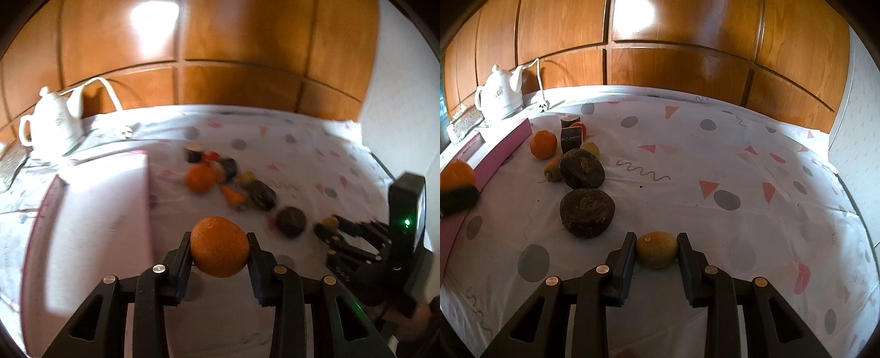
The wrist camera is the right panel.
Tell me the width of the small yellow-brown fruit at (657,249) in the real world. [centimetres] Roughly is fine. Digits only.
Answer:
3
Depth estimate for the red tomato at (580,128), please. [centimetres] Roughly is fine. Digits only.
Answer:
19
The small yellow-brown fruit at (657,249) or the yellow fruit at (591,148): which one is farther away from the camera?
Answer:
yellow fruit
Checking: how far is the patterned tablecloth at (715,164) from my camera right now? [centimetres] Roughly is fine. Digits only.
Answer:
21
